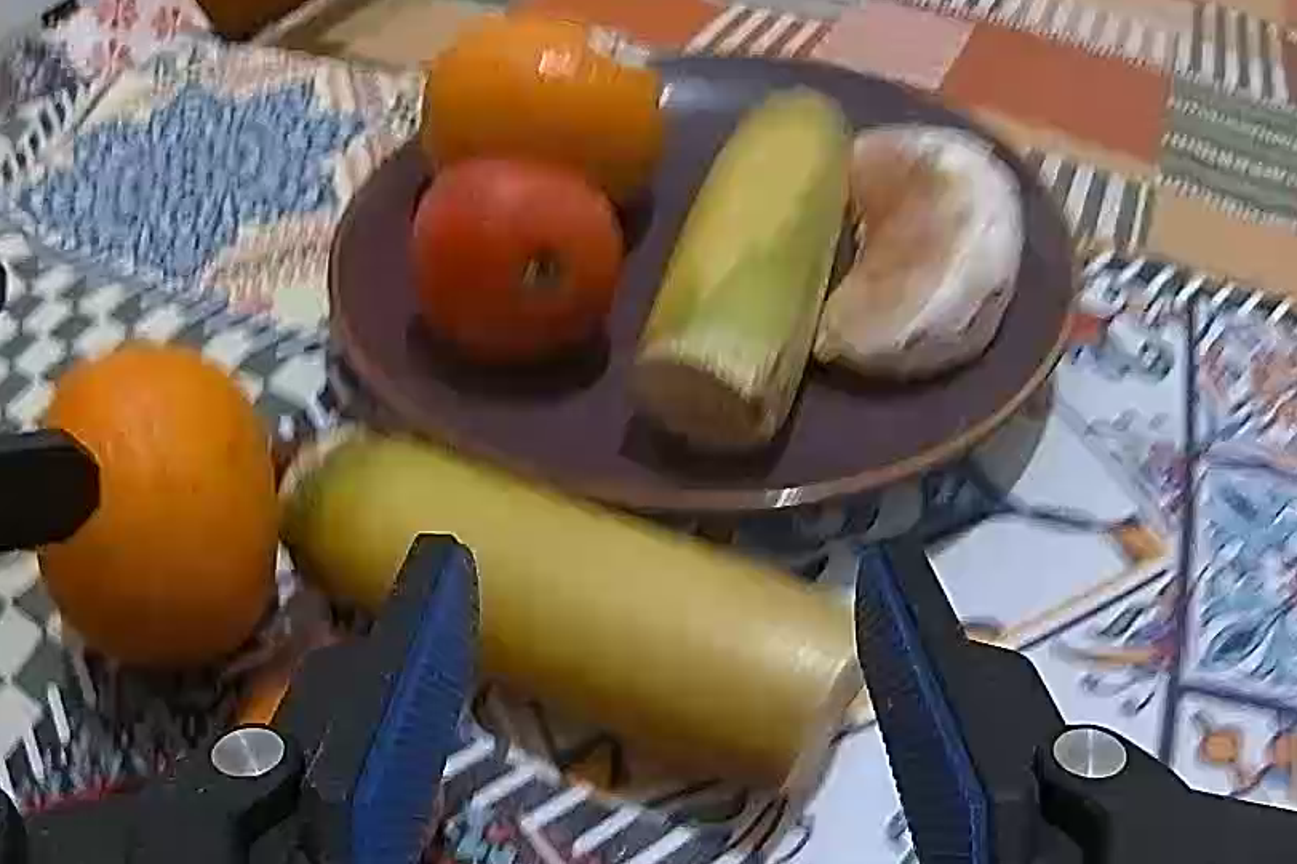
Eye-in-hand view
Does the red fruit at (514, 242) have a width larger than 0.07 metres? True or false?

False

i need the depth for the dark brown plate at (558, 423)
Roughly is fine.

0.22 metres.

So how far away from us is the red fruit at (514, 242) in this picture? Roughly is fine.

That's 0.21 metres.

